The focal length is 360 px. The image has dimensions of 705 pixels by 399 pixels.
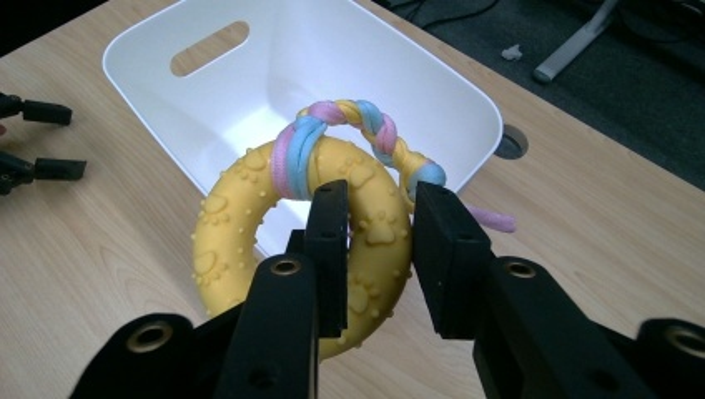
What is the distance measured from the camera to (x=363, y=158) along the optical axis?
111 mm

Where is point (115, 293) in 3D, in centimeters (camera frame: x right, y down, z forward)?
(-21.6, 8.6, 32.7)

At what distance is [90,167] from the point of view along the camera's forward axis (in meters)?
0.386

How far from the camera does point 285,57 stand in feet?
1.262

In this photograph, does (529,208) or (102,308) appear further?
(529,208)

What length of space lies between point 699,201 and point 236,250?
483 mm

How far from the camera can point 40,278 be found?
0.333 metres

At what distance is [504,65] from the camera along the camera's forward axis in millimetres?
1320

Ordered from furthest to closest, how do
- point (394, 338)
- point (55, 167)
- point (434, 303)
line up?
point (55, 167)
point (394, 338)
point (434, 303)

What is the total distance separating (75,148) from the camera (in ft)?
1.304

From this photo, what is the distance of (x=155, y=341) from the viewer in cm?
5.9

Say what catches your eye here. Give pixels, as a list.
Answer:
- yellow ring toy (376, 236)

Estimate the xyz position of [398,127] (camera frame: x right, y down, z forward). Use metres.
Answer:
(0.045, -0.070, 0.350)

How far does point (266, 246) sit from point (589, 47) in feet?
5.129

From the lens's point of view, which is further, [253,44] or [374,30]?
[253,44]

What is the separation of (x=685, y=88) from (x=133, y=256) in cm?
176.8

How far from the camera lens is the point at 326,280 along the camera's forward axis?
0.250 feet

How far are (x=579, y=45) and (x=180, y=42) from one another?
4.866 ft
